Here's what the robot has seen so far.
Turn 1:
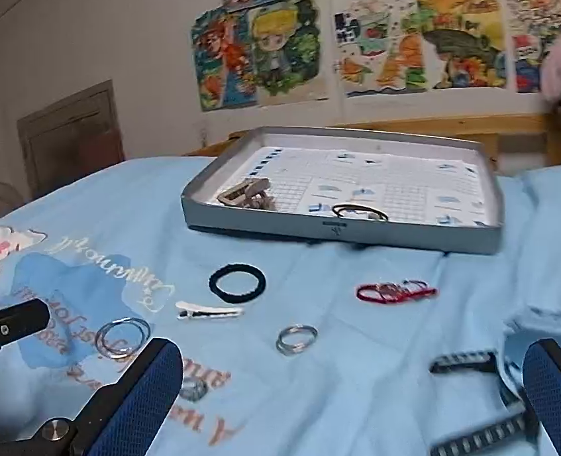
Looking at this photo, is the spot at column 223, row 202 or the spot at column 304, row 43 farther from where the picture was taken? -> spot at column 304, row 43
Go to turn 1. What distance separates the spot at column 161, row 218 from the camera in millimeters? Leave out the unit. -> 475
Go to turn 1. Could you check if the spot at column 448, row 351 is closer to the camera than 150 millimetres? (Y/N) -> N
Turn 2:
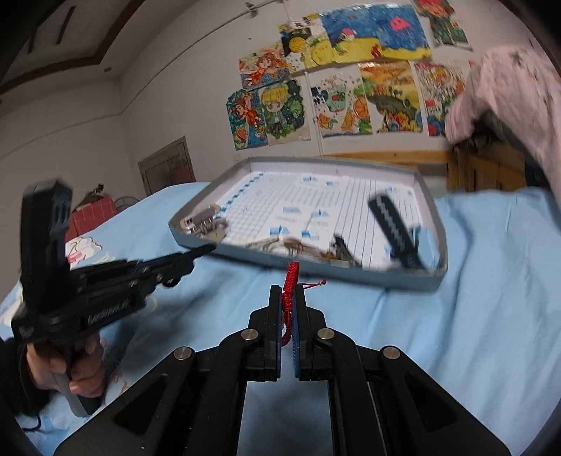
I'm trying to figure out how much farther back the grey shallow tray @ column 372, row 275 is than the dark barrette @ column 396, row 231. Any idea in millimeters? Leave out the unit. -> 35
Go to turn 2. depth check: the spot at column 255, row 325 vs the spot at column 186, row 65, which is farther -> spot at column 186, row 65
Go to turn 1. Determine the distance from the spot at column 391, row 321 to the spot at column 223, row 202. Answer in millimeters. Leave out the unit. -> 237
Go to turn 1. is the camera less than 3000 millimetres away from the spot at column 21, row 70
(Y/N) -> Y
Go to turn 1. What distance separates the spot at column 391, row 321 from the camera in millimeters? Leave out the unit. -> 287
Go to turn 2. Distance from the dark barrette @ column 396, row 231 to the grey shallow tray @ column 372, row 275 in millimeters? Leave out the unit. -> 52
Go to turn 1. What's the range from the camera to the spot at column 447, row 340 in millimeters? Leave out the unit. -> 240
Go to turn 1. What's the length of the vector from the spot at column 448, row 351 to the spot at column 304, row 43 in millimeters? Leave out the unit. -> 1229
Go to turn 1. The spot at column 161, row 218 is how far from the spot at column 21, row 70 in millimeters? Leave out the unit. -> 2210
